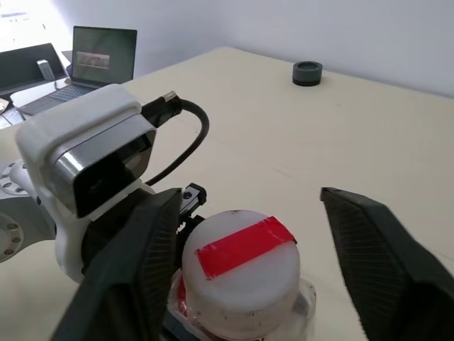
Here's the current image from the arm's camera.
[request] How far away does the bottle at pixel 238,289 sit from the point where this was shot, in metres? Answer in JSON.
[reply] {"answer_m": 0.09}
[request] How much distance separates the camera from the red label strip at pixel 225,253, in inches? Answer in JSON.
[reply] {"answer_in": 4}
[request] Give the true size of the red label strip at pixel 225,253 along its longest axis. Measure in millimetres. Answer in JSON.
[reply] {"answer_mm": 34}
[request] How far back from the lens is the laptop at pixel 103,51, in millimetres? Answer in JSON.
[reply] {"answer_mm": 938}
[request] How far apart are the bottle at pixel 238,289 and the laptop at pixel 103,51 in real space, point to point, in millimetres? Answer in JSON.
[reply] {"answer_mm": 1038}
